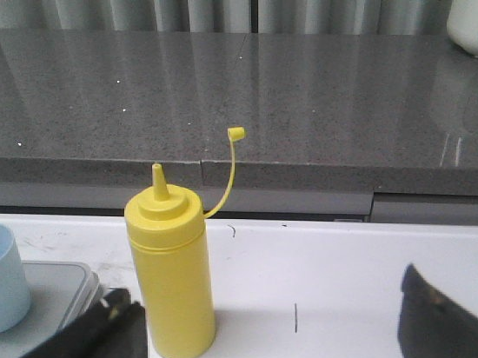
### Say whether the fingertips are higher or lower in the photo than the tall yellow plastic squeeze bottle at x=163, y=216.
lower

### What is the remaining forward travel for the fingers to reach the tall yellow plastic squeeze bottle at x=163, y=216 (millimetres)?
199 millimetres

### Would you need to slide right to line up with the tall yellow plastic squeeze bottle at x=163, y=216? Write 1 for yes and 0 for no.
0

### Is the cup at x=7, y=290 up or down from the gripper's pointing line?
down

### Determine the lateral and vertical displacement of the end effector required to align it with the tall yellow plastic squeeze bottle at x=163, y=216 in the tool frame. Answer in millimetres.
78 millimetres left, then 55 millimetres down

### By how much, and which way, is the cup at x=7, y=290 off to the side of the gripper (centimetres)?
22.4 centimetres left

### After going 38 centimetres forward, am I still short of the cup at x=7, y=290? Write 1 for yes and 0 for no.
0

